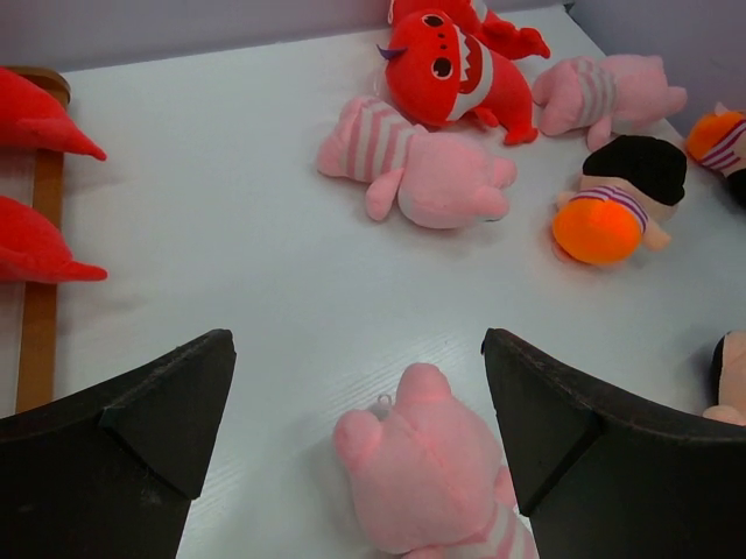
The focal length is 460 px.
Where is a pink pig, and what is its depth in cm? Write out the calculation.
Location: (447, 183)
Endpoints: (327, 137), (503, 214)
Span in the image = sqrt((503 - 327)^2 + (214 - 137)^2) = 192 px
Actual span: about 18.8 cm
Distance = focal length * actual span / span in the image = 460 * 18.8 / 192 = 45.0 cm
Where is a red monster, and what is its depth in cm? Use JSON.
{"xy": [444, 76], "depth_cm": 49.0}
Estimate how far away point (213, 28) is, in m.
0.513
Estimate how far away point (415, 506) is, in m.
0.291
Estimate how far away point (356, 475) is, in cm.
30.7
